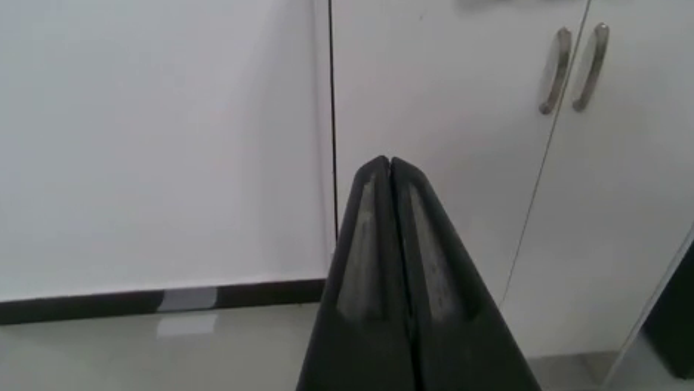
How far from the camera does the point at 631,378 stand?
79.0 cm

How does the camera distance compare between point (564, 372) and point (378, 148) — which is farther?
point (564, 372)

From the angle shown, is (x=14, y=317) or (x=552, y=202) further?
(x=14, y=317)

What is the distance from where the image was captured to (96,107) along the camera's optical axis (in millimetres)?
583

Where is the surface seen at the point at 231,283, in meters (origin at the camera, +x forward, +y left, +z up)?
(0.813, 0.193, -0.147)

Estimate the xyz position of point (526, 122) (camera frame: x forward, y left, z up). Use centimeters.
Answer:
(41.7, -15.5, 6.3)

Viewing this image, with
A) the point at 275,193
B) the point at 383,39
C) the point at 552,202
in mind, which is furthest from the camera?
the point at 275,193

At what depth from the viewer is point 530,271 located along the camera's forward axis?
0.578 m

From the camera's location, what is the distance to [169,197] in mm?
687

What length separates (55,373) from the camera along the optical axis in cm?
74.0

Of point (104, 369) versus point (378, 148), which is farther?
point (104, 369)

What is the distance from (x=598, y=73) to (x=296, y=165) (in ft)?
1.304

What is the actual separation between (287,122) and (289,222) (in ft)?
0.593

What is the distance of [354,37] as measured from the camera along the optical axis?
343 mm

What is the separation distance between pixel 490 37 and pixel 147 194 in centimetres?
51.5

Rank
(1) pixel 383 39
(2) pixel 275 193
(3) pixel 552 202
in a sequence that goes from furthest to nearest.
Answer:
1. (2) pixel 275 193
2. (3) pixel 552 202
3. (1) pixel 383 39

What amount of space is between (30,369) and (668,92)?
91.3cm

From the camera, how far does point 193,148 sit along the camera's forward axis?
0.636 m

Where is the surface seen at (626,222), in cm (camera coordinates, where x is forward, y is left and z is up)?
(54.1, -31.6, -3.1)

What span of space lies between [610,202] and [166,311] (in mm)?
697

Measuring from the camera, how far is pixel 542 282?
0.597 meters

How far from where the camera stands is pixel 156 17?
0.524m

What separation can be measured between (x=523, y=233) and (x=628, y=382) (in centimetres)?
46.0
